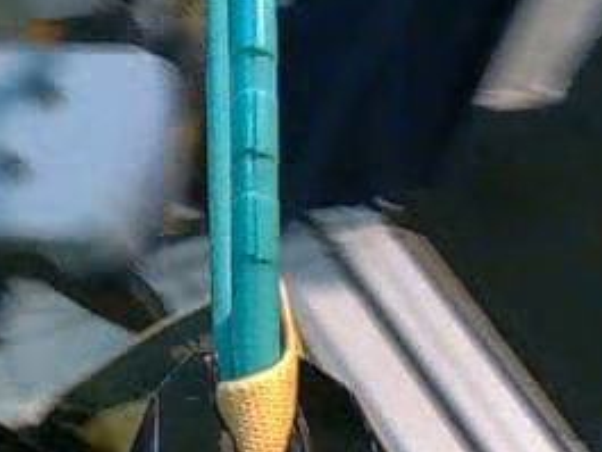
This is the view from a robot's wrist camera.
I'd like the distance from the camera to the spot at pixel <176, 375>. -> 8.3 cm
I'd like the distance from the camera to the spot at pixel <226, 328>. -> 8.1 cm
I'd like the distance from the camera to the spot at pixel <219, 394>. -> 8.0 cm
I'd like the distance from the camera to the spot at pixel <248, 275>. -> 8.1 cm
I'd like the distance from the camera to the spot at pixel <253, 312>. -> 8.1 cm
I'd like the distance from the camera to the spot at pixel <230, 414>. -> 7.9 cm
